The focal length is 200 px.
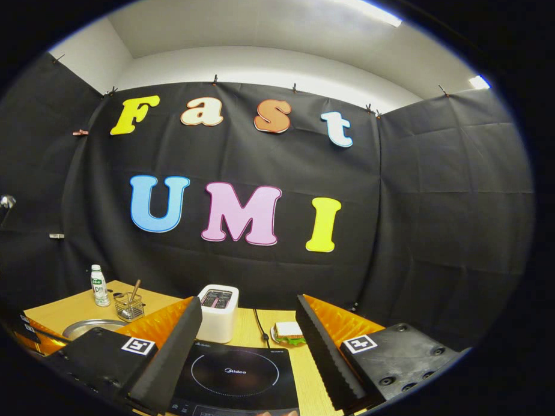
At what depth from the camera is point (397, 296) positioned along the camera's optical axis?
2.594 ft

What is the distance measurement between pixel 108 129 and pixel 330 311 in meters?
1.362

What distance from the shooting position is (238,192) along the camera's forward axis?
36.59 inches

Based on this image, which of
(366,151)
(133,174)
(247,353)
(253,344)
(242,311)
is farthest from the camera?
(366,151)

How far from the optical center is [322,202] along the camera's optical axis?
1.003 m

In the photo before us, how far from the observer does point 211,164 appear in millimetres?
920

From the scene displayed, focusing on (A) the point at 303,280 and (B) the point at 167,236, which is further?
(A) the point at 303,280

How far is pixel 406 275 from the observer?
2.622 ft

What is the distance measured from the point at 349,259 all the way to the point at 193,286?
0.846 m

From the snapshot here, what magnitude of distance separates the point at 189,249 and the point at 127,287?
416 millimetres

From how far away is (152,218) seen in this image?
82.3 centimetres

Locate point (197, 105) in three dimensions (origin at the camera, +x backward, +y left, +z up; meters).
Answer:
(-0.946, 0.448, 0.705)

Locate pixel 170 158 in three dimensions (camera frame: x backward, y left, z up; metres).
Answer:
(-0.874, 0.548, 0.300)

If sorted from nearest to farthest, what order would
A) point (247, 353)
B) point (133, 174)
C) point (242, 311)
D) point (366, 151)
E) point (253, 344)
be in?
point (247, 353) → point (253, 344) → point (242, 311) → point (133, 174) → point (366, 151)

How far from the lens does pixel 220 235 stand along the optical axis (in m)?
0.889

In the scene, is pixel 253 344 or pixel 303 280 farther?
pixel 303 280

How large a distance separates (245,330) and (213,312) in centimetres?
21.8

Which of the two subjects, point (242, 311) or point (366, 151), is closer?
point (242, 311)

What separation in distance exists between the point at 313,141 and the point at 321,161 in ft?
0.482

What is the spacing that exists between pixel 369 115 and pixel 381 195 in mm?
712

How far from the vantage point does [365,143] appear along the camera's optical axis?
1.130 metres

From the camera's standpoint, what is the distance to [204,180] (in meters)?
0.904

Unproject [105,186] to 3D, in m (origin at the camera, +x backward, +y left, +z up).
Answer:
(-0.733, 0.910, 0.141)
